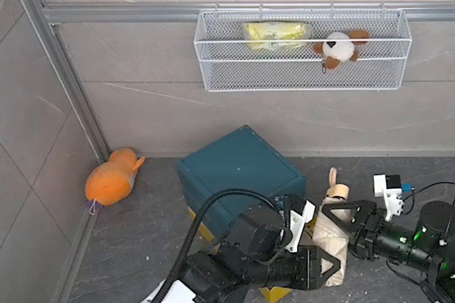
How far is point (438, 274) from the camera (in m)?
0.654
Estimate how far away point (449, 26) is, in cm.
98.5
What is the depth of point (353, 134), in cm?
121.5
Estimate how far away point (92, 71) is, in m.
1.070
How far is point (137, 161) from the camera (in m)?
1.147
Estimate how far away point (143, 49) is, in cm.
102.2
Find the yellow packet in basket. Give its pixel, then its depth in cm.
(274, 37), 85.3 cm
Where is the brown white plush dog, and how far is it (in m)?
(336, 48), 0.868 m
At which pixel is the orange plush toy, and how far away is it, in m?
(109, 184), 1.076 m
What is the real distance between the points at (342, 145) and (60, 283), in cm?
79.9
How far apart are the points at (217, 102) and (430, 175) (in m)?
0.599
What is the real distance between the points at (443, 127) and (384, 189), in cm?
54.3
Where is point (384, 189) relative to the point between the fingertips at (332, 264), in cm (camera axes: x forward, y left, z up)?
0.2, -9.0, 12.8
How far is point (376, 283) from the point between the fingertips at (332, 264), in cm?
27.5
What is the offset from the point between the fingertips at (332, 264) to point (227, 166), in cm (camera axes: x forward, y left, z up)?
15.2, 20.1, 17.7
